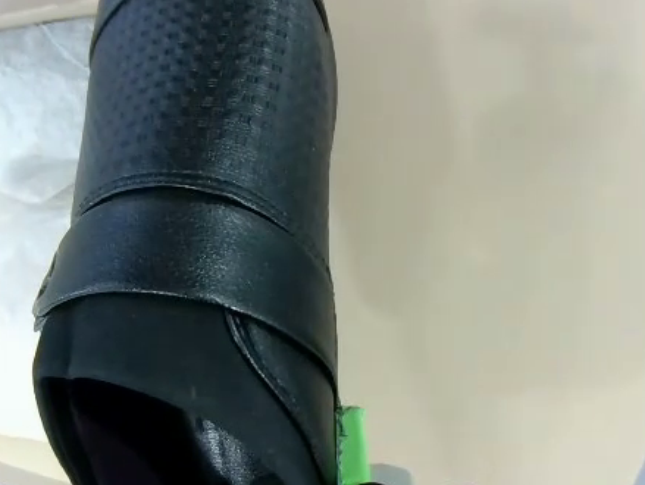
The camera sees the surface at 150,334 at a depth of 8 cm.
Measured point to point, the surface at 274,369 and the surface at 206,218 are 3 cm apart.
In the depth comparison of the surface at 274,369 and the surface at 103,115, the closer one is the surface at 274,369.
The depth of the surface at 307,463 is 9 cm.
The surface at 90,262 has a depth from the camera of 9 cm.
